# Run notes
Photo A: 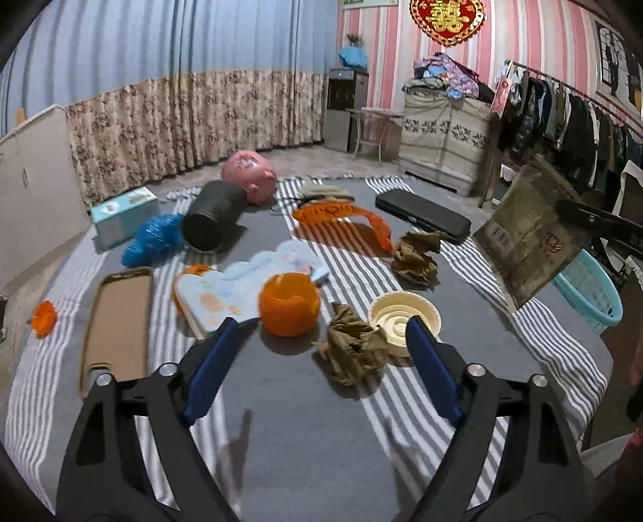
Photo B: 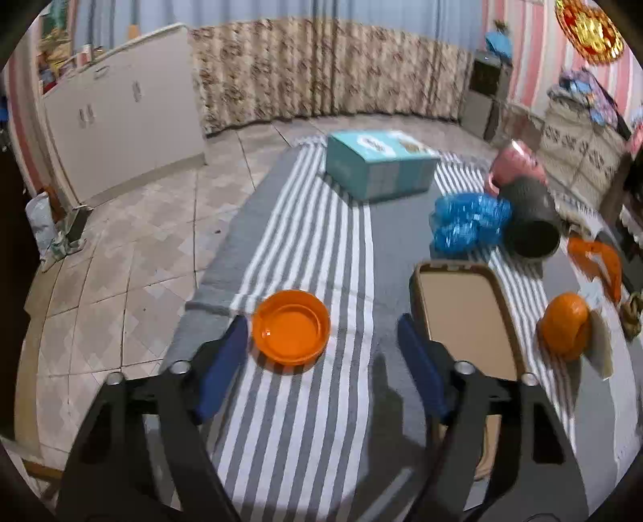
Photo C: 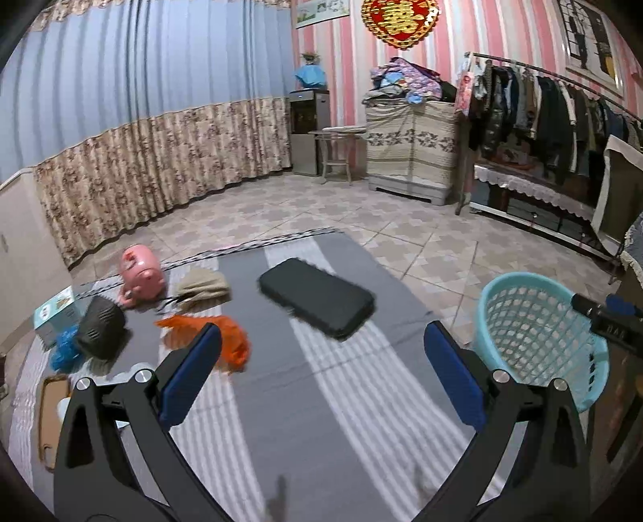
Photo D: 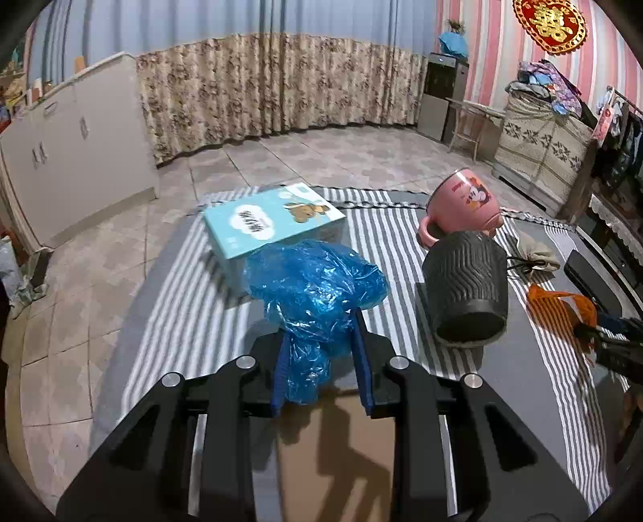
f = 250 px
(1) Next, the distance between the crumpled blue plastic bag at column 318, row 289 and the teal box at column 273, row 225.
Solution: 10.1 centimeters.
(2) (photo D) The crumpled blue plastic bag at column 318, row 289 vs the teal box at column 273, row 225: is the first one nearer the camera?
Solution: Yes.
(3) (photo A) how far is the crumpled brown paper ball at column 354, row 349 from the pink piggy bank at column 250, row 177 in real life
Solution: 28.4 centimeters.
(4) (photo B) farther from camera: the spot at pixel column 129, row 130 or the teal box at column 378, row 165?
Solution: The spot at pixel column 129, row 130.
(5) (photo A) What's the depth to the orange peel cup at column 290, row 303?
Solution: 16.6 centimeters.
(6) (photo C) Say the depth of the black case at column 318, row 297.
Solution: 30.2 centimeters.
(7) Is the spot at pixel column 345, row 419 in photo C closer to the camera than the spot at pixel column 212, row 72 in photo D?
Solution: Yes.
